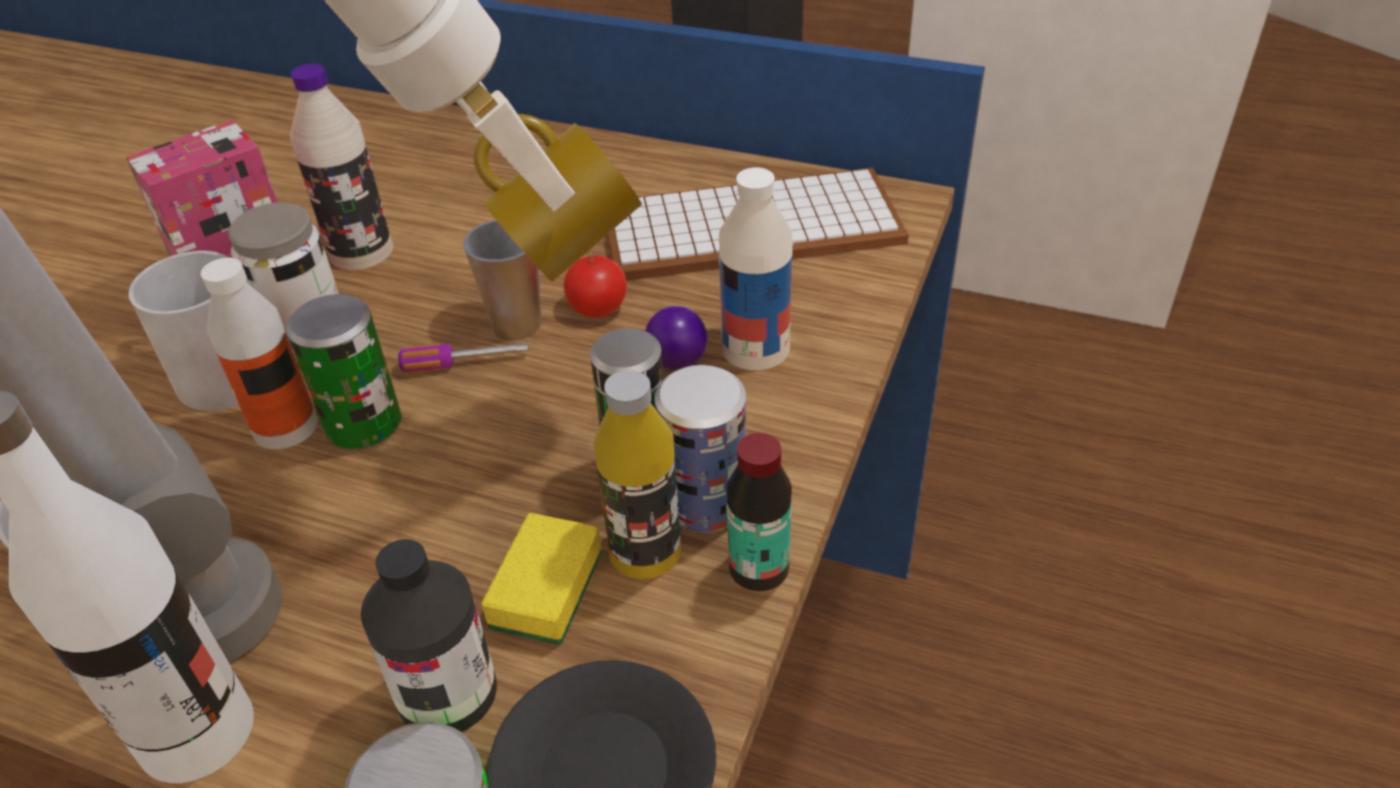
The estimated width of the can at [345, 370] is 64mm.
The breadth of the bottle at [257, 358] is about 55mm.
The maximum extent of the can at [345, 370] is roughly 132mm.
